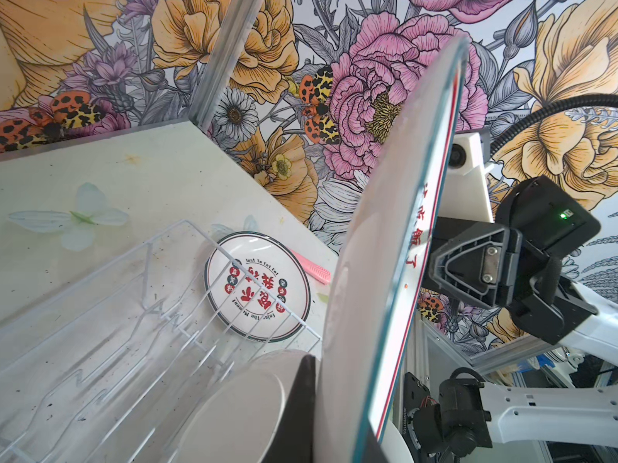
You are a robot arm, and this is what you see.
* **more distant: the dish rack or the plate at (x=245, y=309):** plate
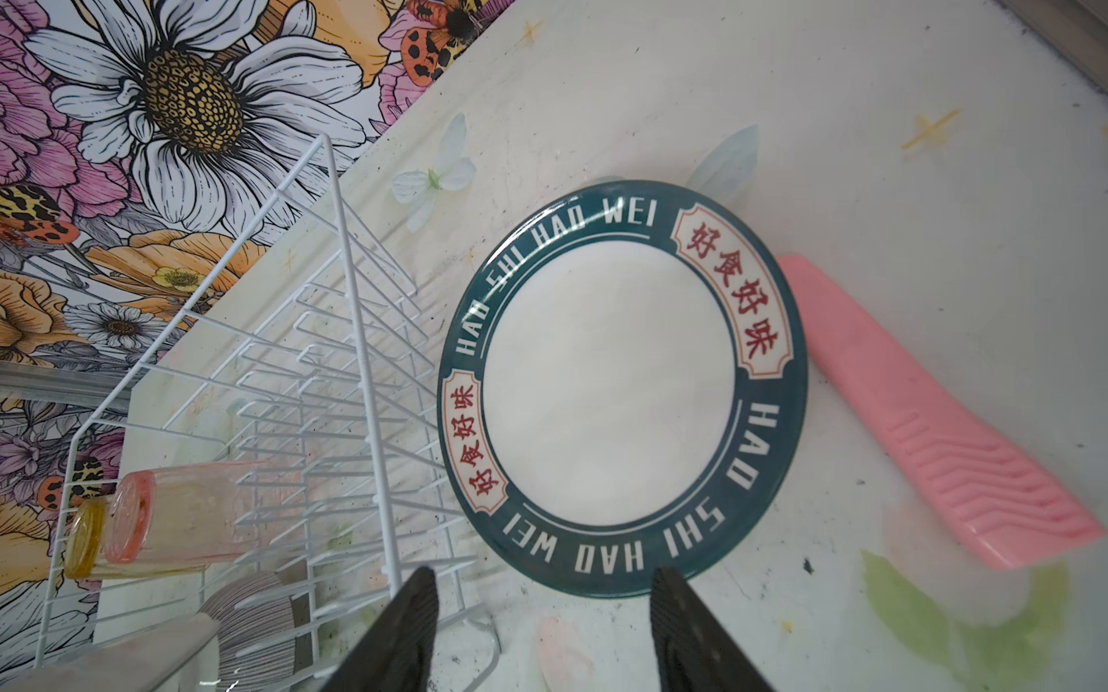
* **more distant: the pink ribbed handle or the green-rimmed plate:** green-rimmed plate
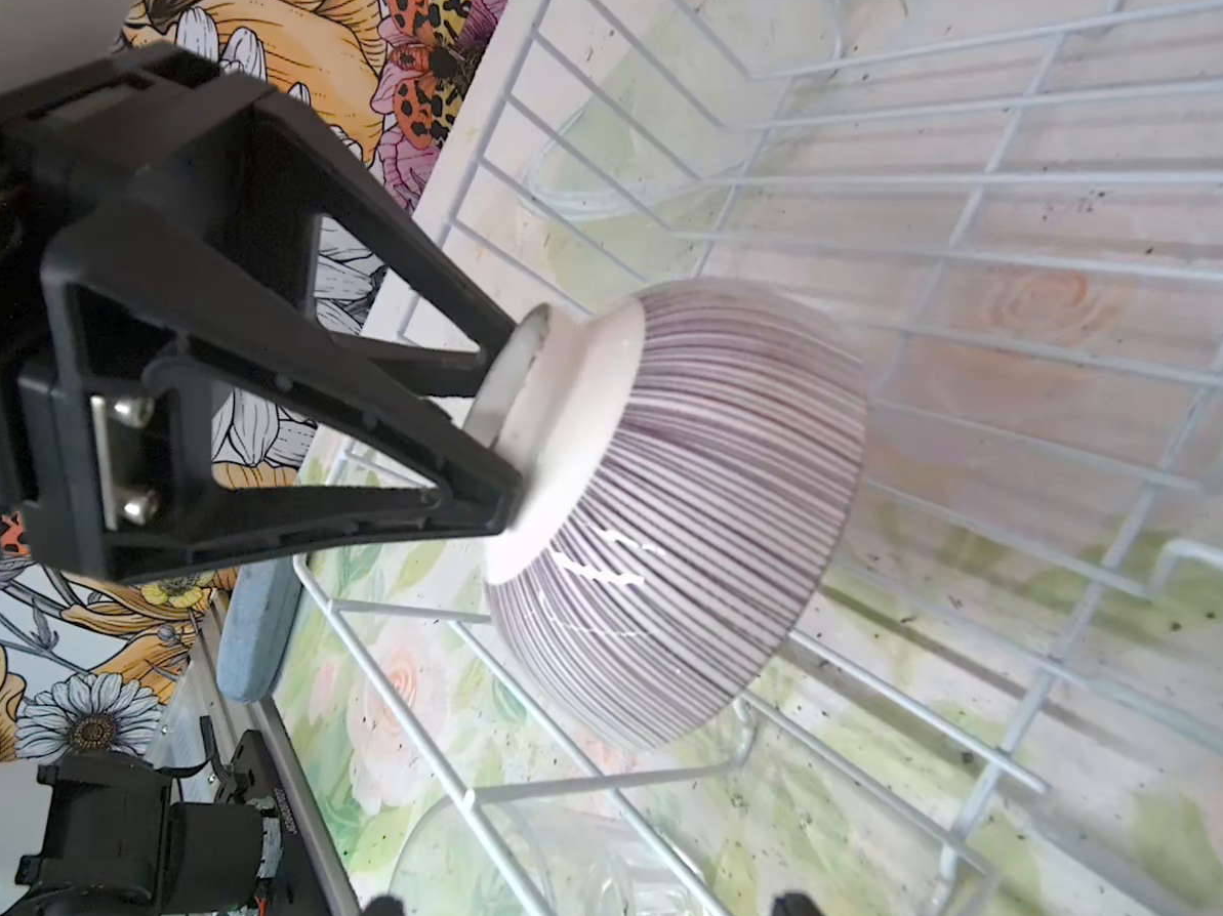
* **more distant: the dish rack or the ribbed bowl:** dish rack
